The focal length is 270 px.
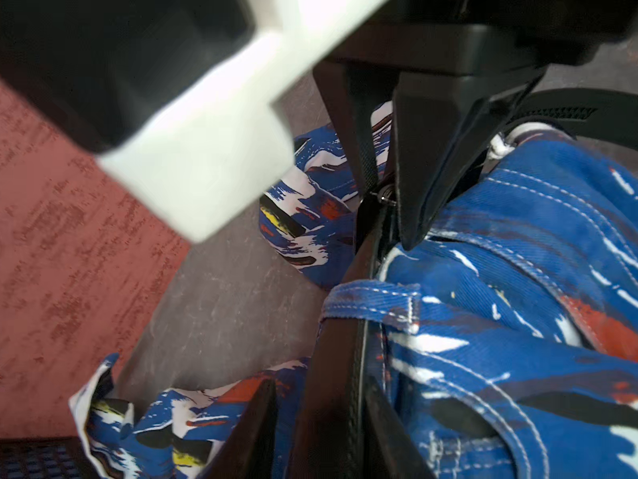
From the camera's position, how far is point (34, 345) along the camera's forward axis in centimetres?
41.1

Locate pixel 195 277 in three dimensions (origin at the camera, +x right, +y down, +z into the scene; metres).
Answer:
(-0.231, 0.067, 0.503)

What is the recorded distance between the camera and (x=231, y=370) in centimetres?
36.9

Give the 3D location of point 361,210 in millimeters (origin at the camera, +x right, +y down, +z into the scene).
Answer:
(21, -13, 132)

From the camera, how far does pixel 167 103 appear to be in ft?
0.11

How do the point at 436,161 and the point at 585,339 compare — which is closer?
the point at 436,161

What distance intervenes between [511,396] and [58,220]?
56.7cm

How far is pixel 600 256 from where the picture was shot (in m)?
0.12

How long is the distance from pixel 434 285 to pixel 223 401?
30.8 cm

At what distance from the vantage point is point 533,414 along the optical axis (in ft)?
0.27

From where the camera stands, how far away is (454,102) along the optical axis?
7.1cm

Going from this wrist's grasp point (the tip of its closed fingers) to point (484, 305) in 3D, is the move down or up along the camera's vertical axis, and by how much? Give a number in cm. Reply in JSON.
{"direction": "up", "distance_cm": 2.5}

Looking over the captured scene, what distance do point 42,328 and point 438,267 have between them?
1.900ft

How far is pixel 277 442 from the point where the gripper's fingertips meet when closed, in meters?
0.20

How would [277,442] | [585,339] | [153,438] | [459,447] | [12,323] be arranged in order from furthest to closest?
[12,323] > [153,438] > [277,442] > [585,339] > [459,447]

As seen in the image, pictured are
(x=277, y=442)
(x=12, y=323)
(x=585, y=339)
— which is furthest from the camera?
(x=12, y=323)

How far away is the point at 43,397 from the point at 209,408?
1.103 ft

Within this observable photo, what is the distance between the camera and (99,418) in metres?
0.35

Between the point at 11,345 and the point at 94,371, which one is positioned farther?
the point at 94,371

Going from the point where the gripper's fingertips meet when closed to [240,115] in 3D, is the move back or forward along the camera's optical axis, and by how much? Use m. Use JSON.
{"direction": "back", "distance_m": 0.054}

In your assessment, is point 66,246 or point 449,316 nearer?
point 449,316

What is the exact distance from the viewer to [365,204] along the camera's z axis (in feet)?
0.43

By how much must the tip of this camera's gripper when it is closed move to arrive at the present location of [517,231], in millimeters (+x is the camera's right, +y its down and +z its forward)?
(88, -53, 23)

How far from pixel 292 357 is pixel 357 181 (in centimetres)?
26.5

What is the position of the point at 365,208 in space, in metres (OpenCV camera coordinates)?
(0.022, -0.014, 0.131)

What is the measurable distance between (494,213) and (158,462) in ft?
1.34

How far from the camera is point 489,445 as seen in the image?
0.08 metres
